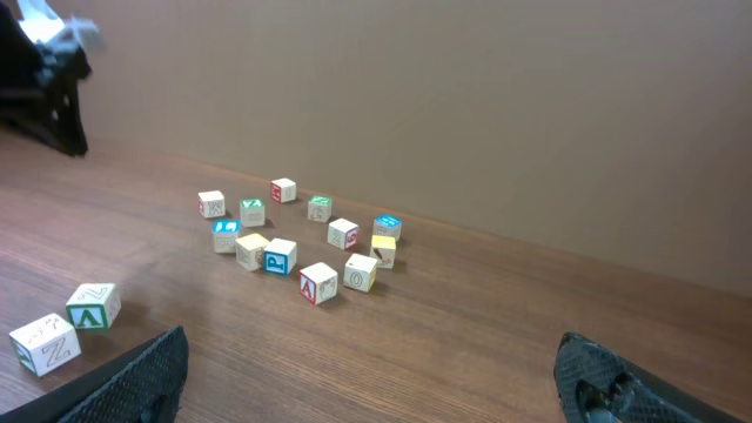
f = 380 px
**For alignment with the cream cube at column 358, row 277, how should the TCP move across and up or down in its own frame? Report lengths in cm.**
left 1.7, down 17.4

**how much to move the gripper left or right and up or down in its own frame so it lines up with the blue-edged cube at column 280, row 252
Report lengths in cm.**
left 10.7, down 15.2

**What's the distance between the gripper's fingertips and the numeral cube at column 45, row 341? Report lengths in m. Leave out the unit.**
0.316

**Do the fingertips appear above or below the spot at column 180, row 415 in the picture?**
above

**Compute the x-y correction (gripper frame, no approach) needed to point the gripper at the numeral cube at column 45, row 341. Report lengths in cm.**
left 24.7, down 13.6

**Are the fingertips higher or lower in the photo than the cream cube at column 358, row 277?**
lower

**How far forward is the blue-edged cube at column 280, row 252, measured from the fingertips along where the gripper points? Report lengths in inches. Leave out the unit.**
11.9

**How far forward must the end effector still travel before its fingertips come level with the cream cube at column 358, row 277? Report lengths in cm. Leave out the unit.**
28.5

